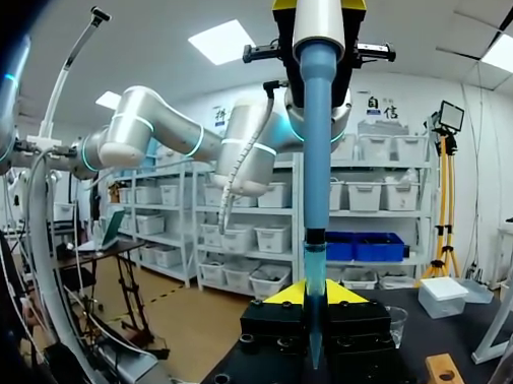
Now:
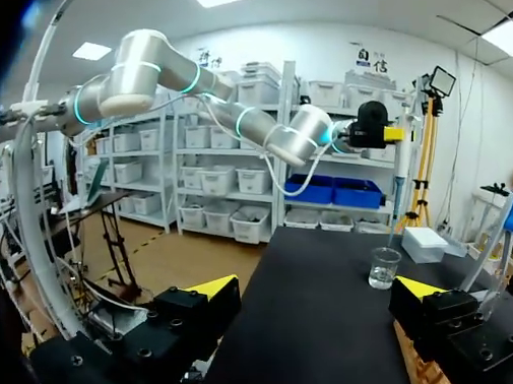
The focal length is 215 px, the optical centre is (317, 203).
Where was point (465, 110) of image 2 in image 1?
[480, 142]
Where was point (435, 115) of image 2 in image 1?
[450, 154]
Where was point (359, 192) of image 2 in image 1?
[381, 245]
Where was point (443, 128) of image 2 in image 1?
[460, 166]
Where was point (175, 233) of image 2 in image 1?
[195, 288]
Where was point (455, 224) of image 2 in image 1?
[484, 264]
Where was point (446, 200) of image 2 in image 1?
[473, 241]
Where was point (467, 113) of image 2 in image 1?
[482, 145]
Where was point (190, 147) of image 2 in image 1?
[209, 205]
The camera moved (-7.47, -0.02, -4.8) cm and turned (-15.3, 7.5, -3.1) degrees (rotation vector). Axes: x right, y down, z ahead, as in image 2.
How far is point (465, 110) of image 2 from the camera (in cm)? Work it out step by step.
In image 1: (480, 142)
Lens distortion: too large to triangulate
Depth ~ 205.5 cm
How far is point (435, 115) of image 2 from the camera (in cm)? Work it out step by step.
In image 1: (450, 154)
Lens distortion: too large to triangulate
Depth ~ 170.7 cm
